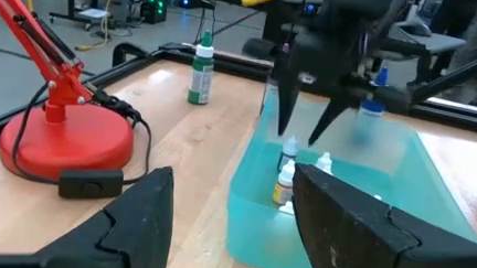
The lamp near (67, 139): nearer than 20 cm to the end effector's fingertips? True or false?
false
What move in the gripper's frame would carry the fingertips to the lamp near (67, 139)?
15.6 cm to the left, then 11.0 cm down, then 26.7 cm forward
